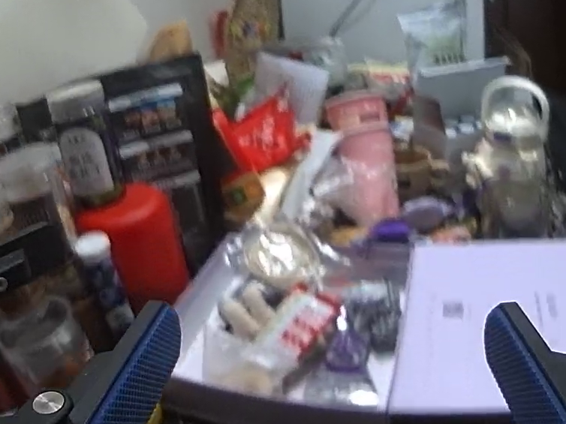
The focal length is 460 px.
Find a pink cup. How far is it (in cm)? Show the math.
Position in the image: (356, 109)
Edge pixels: (326, 115), (385, 105)
Span in pixels = sqrt((385 - 326)^2 + (115 - 105)^2) = 60 px
Actual span: about 7.9 cm
Distance = focal length * actual span / span in pixels = 460 * 7.9 / 60 = 60.6 cm
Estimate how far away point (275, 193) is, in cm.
59.1
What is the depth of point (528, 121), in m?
0.566
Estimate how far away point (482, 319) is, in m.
0.369
